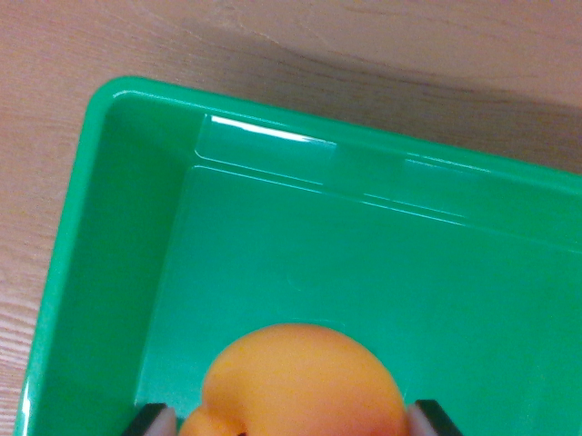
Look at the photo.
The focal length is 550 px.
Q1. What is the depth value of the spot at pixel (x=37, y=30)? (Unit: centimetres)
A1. 44.3

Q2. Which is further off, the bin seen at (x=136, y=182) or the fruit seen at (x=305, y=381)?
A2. bin

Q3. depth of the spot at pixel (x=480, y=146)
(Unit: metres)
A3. 0.434

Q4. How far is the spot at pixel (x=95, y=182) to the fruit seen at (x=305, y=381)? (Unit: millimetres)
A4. 226

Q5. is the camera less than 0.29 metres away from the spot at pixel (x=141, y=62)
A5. no

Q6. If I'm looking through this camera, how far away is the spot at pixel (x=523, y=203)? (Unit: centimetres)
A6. 34.8

